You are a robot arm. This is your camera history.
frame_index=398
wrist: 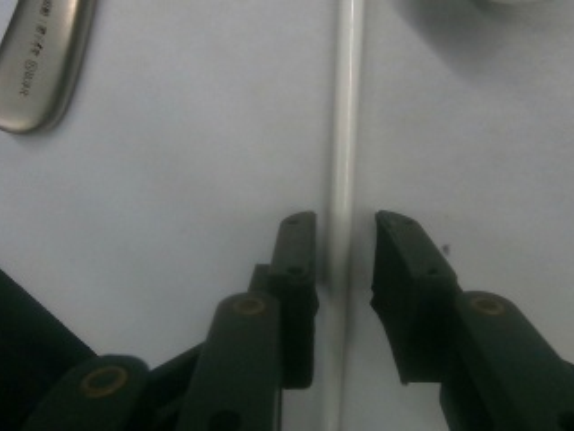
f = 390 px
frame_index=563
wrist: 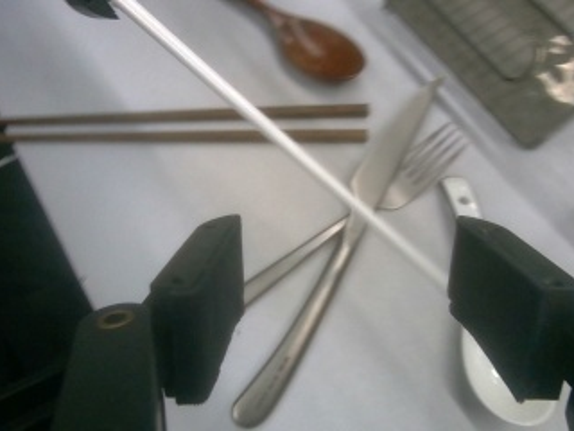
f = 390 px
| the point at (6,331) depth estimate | 0.26 m. |
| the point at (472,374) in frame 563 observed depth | 0.19 m. |
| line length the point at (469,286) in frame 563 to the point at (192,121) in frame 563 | 0.20 m. |
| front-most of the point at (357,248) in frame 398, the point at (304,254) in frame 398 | The point at (304,254) in frame 398. |
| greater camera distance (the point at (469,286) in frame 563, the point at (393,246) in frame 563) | The point at (393,246) in frame 563. |
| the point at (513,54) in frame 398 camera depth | 0.10 m. |
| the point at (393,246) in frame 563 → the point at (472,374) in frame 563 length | 0.08 m. |
